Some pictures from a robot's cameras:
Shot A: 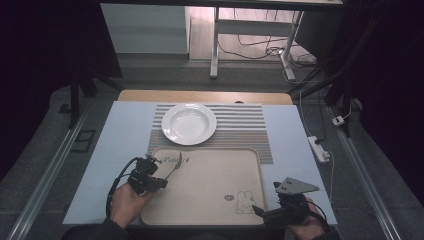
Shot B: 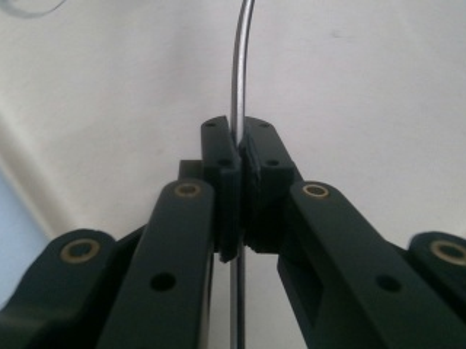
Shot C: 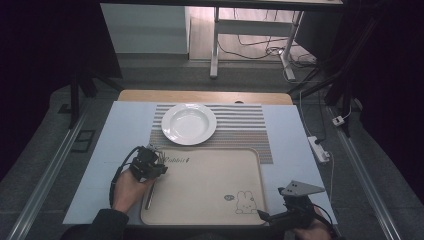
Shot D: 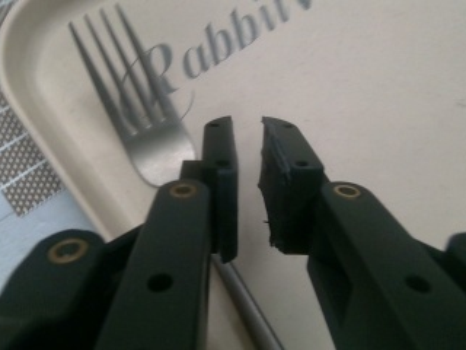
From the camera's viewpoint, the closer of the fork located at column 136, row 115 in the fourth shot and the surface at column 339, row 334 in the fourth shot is the surface at column 339, row 334 in the fourth shot.
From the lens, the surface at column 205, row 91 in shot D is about 12.8 centimeters away.
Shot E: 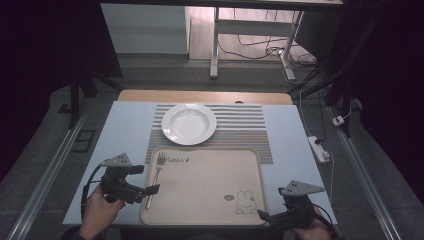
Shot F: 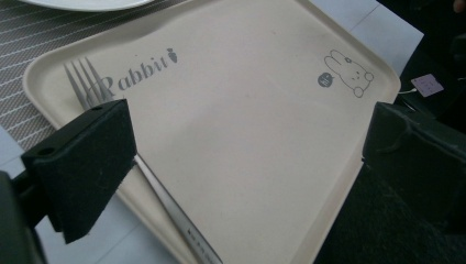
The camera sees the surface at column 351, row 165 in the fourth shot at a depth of 13.2 centimeters.
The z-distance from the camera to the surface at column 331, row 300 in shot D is 7.5 centimeters.
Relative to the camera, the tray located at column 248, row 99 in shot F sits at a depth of 25.1 centimeters.
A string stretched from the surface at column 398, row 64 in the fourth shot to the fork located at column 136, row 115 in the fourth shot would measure 11.7 centimeters.
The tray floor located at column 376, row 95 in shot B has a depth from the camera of 16.4 centimeters.
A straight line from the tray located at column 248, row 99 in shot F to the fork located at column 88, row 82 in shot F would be 14.8 centimeters long.
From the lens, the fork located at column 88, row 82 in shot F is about 20.6 centimeters away.
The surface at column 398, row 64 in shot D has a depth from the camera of 14.3 centimeters.
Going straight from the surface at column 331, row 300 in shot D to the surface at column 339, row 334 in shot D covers 0.7 centimeters.
